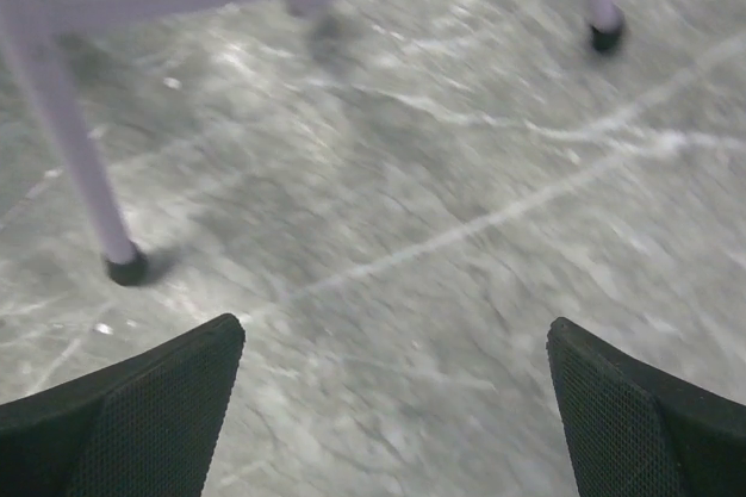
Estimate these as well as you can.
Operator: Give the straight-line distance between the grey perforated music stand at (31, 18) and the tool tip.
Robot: 5.3 inches
